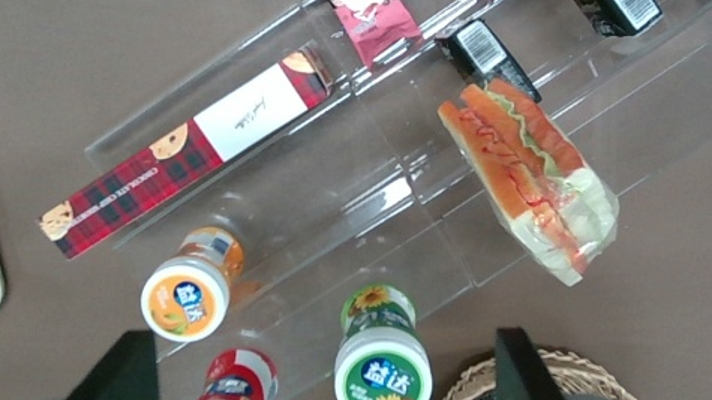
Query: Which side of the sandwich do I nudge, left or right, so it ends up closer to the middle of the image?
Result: right
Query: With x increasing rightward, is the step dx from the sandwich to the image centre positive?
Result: no
